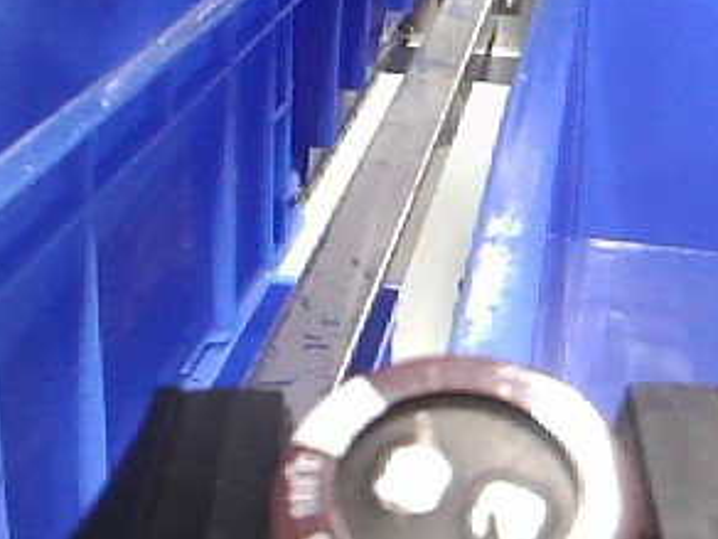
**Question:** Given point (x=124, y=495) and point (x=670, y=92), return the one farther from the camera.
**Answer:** Point (x=670, y=92)

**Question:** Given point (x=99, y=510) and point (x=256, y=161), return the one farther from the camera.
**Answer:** Point (x=256, y=161)

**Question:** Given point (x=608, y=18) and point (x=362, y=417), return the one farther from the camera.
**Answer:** Point (x=608, y=18)

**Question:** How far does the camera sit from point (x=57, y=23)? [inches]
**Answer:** ~25 inches

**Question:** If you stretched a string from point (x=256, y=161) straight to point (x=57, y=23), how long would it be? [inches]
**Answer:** ~6 inches

